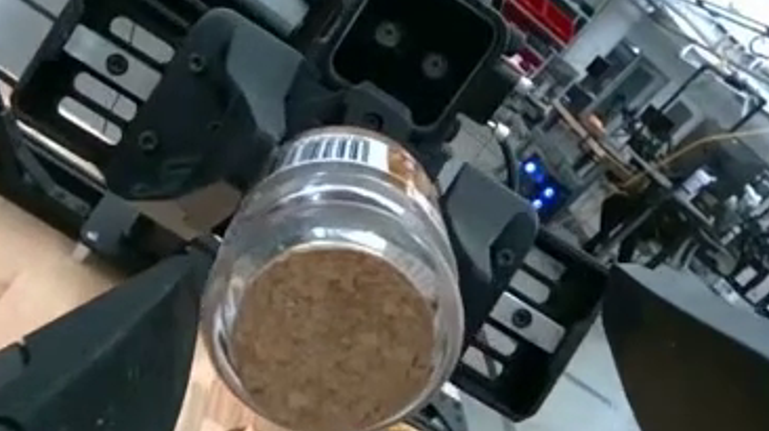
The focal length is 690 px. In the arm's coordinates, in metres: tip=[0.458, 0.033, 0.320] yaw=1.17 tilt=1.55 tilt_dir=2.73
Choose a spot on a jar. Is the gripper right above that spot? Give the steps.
Jar: pixel (330, 297)
Where the gripper would land: (408, 290)
Gap right in the picture ≈ -0.012 m
Gap up in the picture ≈ -0.010 m
Picture right, in the arm's axes = (cos(yaw), sin(yaw)) = (cos(1.17), sin(1.17)) = (0.390, 0.921)
Picture up, in the arm's axes = (-sin(yaw), cos(yaw)) = (-0.921, 0.390)
Move = gap right × picture right + gap up × picture up = -0.012 × (0.390, 0.921) + (-0.010) × (-0.921, 0.390) = (0.005, -0.015) m
New position = tip + move = (0.458, 0.033) + (0.005, -0.015) = (0.463, 0.018) m
Distance to move = √(0.005² + (-0.015)²) = 0.016 m
Lined up (within 0.02 m)? 0.016 < 0.02, so yes
